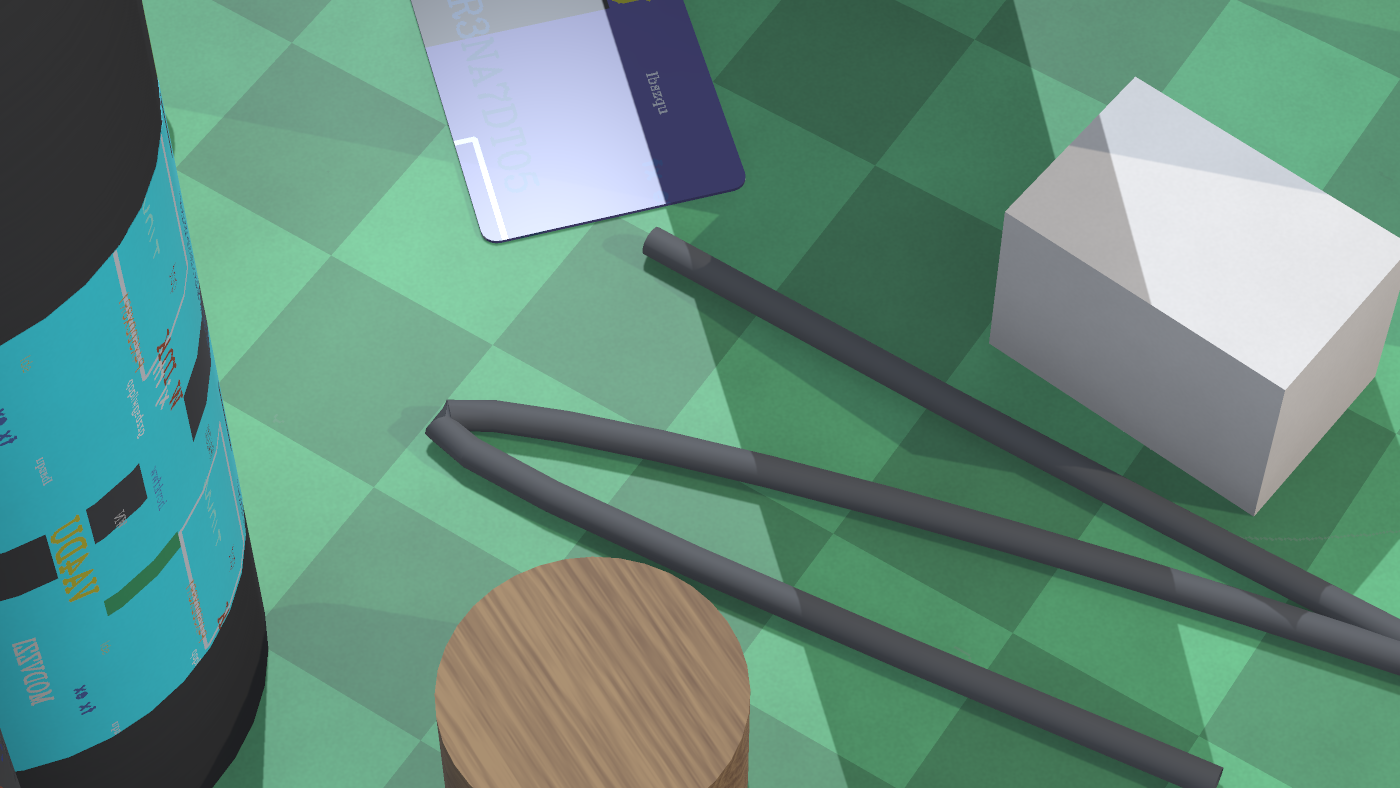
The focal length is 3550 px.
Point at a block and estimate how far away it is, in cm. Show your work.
Position in the image: (1194, 293)
Opposite edges: (1031, 184), (1356, 396)
Apparent span = √((1356 − 1031)² + (396 − 184)²) = 388 px
Physical span ≈ 7.6 cm
Distance = focal length × physical span ÷ apparent span = 3550 × 7.6 ÷ 388 = 69.5 cm
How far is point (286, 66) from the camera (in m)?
0.722
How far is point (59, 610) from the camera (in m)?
0.554
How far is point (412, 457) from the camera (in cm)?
67.0
